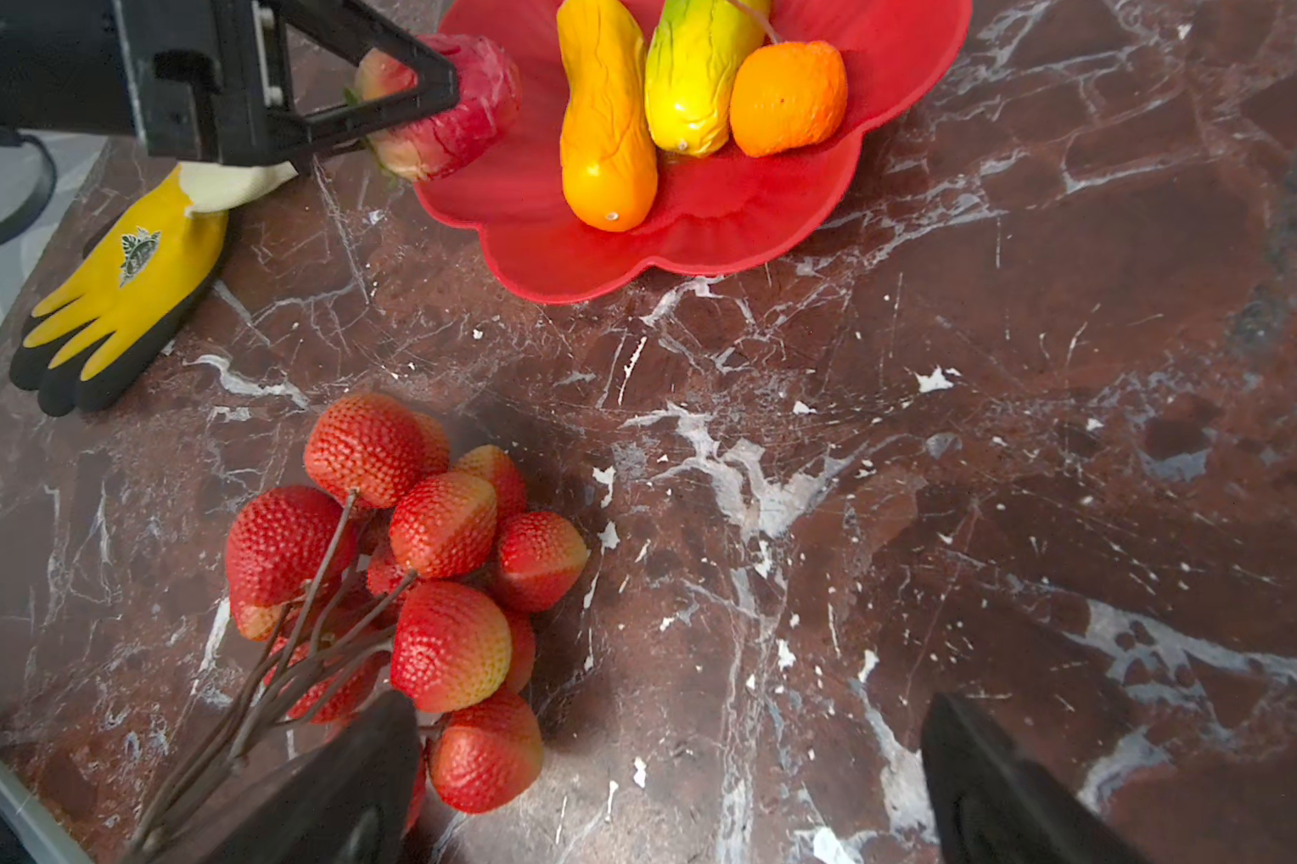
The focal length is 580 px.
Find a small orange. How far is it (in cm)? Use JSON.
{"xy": [789, 94], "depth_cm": 22.8}
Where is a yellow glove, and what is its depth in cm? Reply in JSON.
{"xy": [104, 324], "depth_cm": 38.2}
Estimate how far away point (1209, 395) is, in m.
0.190
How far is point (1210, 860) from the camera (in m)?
0.158
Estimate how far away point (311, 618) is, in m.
0.194
